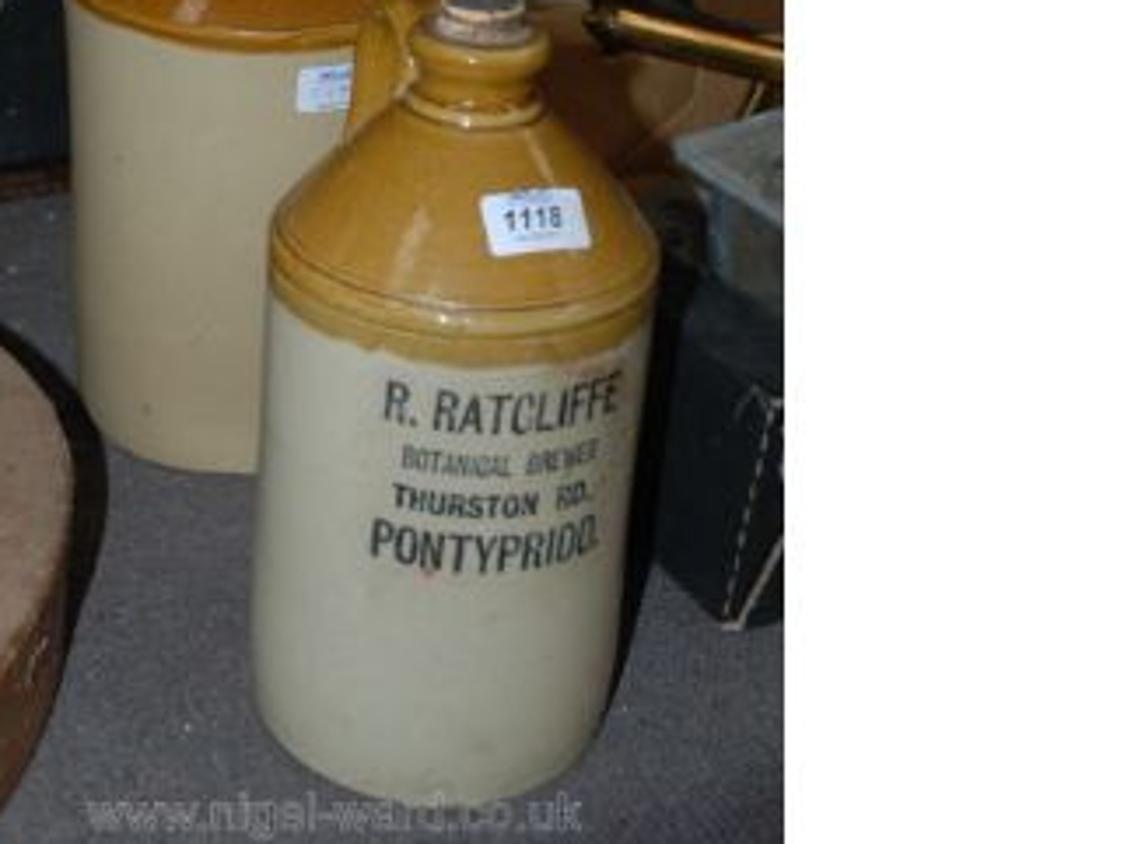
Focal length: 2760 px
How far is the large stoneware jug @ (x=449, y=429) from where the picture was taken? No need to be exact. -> 105 cm
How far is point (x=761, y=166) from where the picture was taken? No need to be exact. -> 124 cm
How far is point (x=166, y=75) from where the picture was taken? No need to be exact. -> 122 cm
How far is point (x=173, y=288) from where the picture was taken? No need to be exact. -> 125 cm
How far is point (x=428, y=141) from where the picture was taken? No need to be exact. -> 105 cm
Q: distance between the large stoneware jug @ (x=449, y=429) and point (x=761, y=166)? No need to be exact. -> 27 cm
